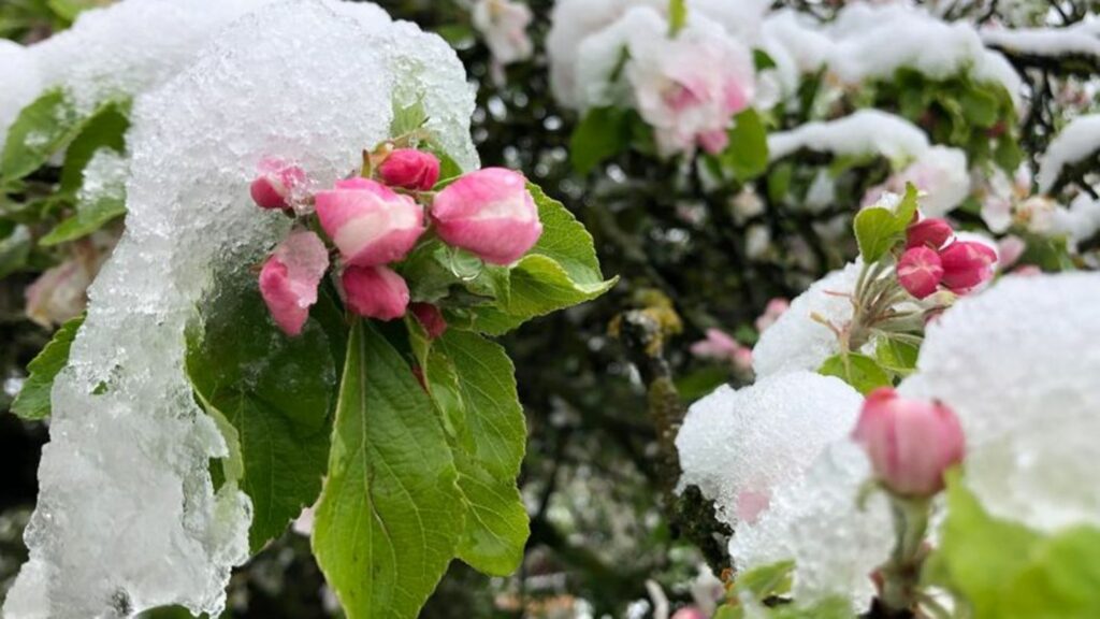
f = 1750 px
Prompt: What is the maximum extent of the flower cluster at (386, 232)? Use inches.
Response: 1.9

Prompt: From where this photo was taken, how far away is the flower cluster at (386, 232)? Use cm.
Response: 29.9

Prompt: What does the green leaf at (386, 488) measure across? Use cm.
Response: 2.4

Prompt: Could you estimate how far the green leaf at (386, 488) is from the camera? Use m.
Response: 0.315

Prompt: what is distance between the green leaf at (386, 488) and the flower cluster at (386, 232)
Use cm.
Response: 4.8

